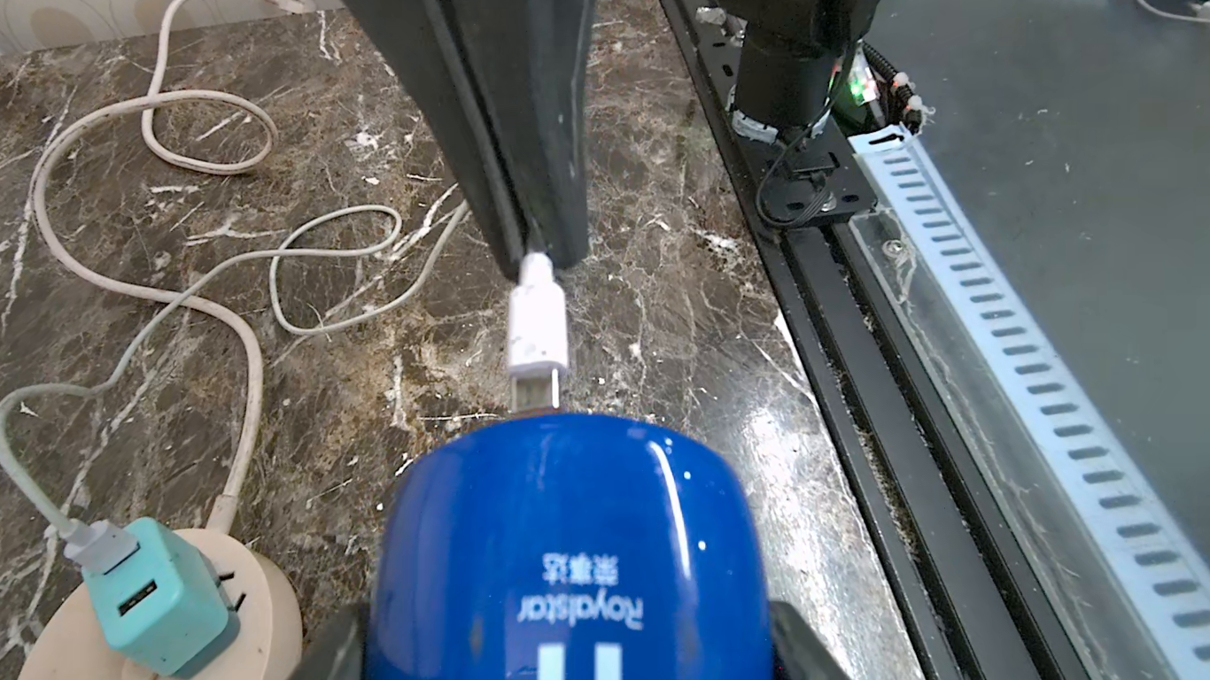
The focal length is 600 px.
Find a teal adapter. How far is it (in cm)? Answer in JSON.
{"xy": [161, 606], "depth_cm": 20.2}
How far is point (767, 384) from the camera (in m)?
0.318
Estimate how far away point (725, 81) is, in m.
0.455
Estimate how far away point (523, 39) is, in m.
0.093
